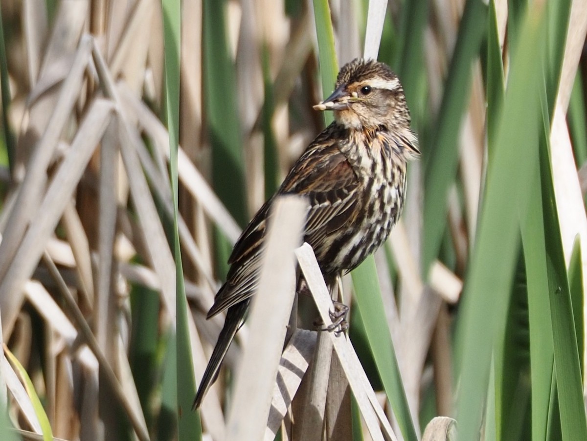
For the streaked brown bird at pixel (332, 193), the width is 5cm.
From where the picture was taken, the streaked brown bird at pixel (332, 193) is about 55cm away.
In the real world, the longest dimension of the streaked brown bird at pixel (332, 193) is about 17cm.
